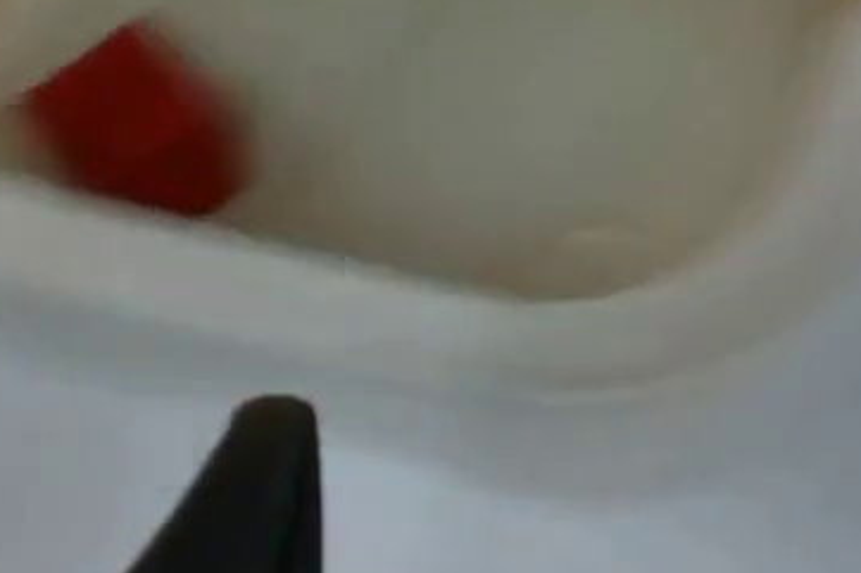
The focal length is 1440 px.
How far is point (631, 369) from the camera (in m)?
0.301
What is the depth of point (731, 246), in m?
0.309
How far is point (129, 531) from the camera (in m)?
0.435
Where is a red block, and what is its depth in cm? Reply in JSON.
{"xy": [136, 127], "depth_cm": 46.1}
